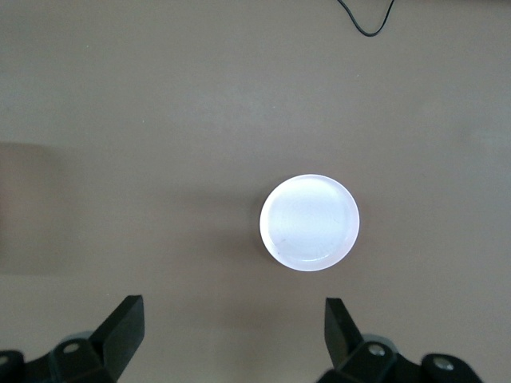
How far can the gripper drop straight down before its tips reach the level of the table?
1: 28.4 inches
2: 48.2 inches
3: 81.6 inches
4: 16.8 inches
4
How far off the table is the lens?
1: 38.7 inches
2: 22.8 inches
2
